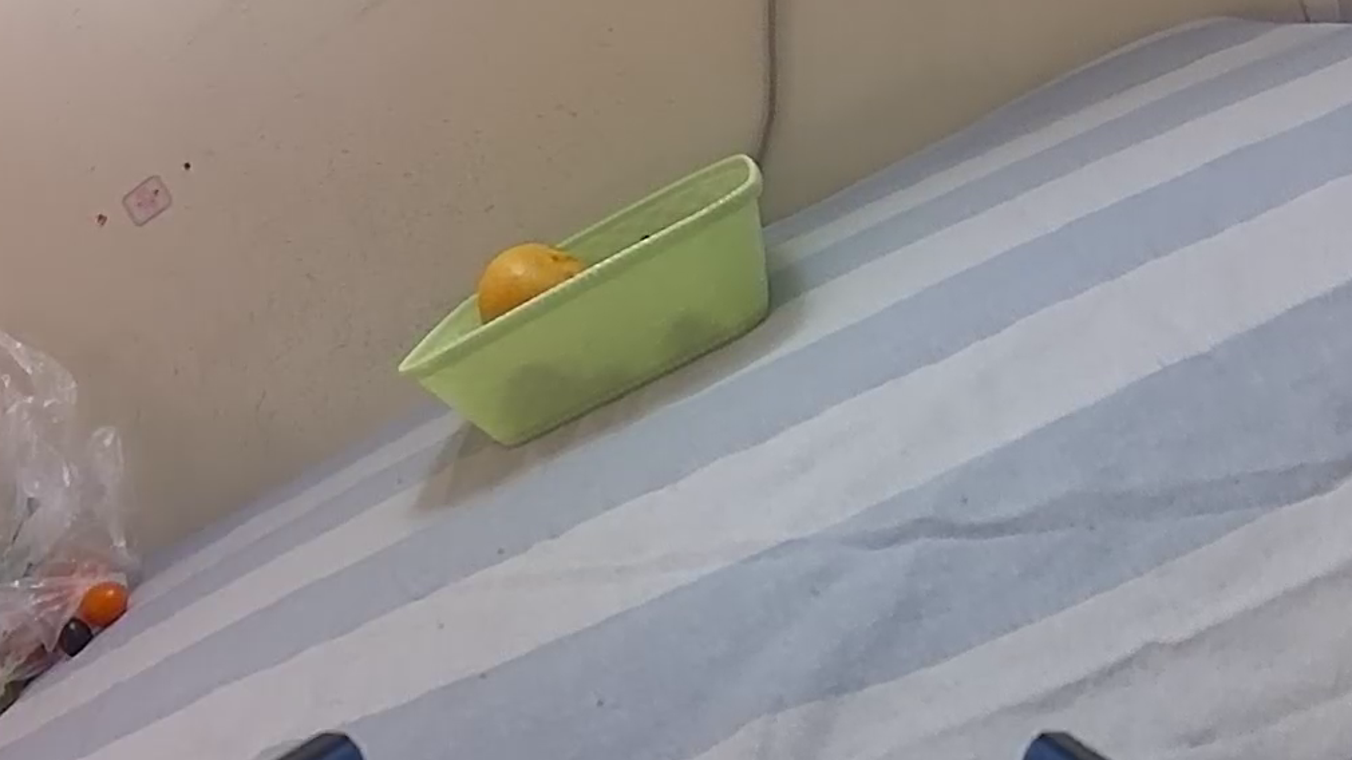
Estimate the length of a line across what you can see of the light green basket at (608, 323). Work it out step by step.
Physical span ≈ 15.1 cm
Edge pixels: (438, 395), (761, 231)
Span in the image = √((761 - 438)² + (395 - 231)²) = 362 px
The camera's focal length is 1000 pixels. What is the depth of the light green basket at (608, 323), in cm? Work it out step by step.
Distance = focal length × physical span / span in the image = 1000 × 15.1 / 362 = 41.7 cm
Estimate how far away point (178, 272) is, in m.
0.593
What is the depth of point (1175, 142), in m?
0.355
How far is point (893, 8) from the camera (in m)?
0.536
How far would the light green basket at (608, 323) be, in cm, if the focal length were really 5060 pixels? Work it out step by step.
Distance = focal length × physical span / span in the image = 5060 × 15.1 / 362 = 211.1 cm
